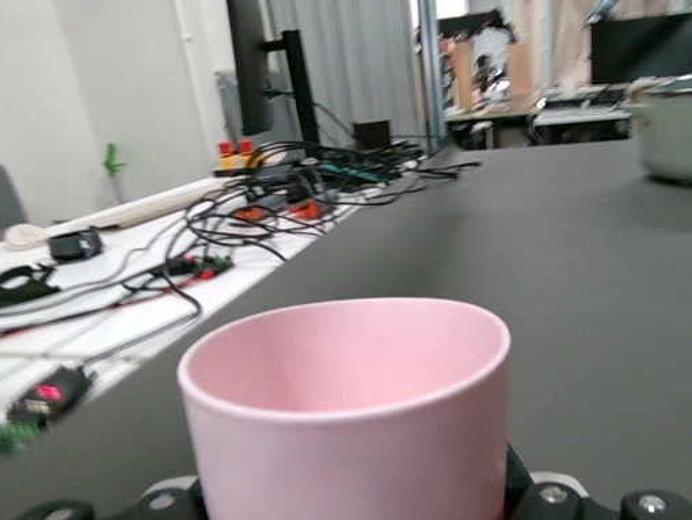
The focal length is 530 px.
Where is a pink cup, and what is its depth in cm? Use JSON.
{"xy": [348, 420], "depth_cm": 8.2}
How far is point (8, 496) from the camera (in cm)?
28.7
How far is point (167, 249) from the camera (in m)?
0.783
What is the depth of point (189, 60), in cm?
223.7
